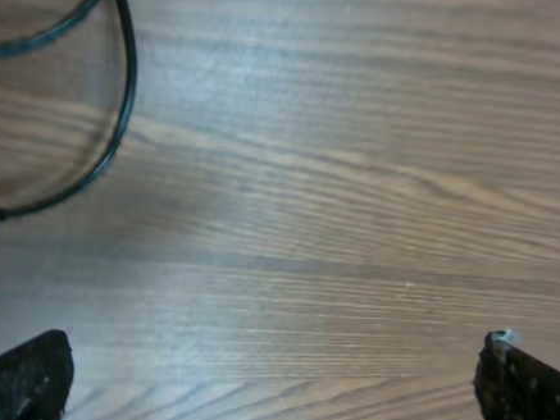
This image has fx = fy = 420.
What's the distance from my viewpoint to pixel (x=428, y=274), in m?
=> The depth is 0.313 m.
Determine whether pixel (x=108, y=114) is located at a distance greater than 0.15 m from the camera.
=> yes
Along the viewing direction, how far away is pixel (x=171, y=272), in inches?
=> Estimated at 9.5 in.
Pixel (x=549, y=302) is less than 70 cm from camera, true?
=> yes
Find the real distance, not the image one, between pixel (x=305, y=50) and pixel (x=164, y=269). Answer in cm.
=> ~14.9 cm
